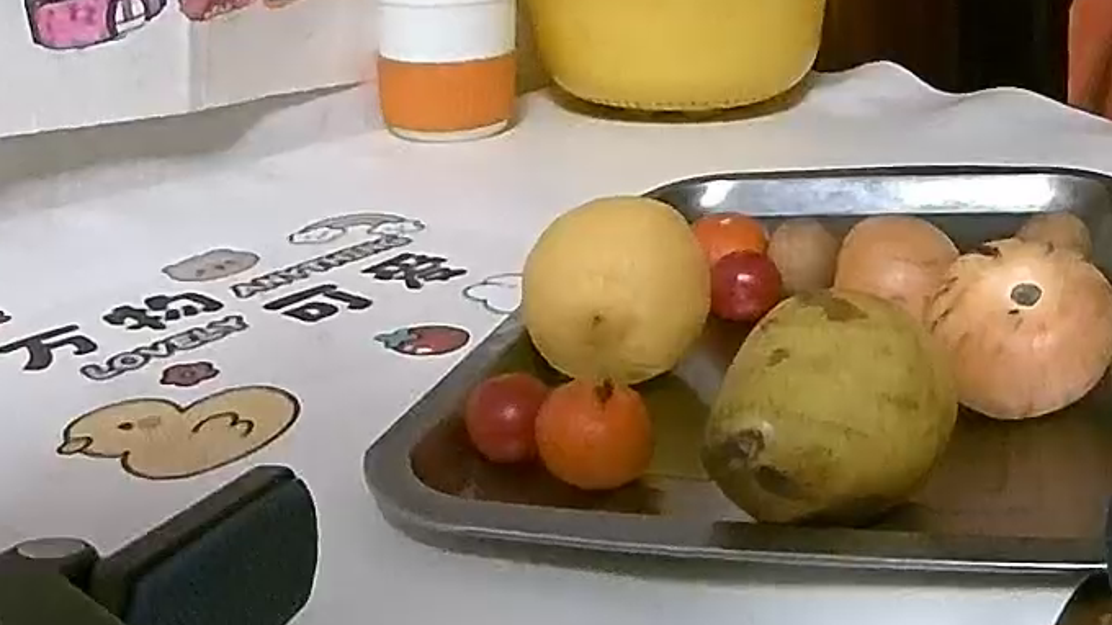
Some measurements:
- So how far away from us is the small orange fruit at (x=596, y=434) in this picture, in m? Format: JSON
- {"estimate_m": 0.290}
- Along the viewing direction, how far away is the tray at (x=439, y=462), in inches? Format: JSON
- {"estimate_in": 11.8}
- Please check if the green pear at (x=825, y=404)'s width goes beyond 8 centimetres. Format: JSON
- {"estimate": false}
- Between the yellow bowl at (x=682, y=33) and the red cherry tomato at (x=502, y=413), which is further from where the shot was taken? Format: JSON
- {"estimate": "yellow bowl"}
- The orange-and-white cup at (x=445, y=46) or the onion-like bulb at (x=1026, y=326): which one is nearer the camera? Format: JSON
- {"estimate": "onion-like bulb"}
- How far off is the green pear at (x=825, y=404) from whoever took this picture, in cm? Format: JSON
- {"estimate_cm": 24.8}
